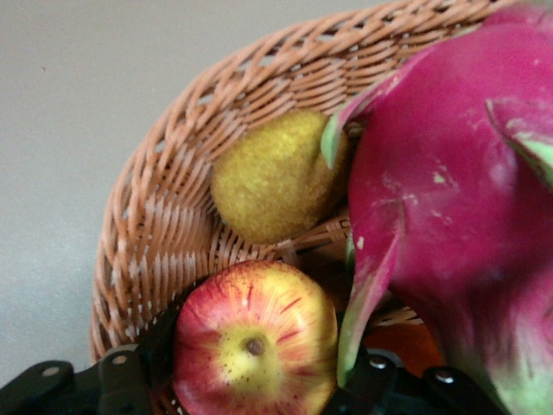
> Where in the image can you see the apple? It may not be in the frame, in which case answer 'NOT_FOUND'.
column 255, row 347
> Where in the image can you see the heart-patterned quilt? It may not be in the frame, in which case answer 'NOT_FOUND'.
NOT_FOUND
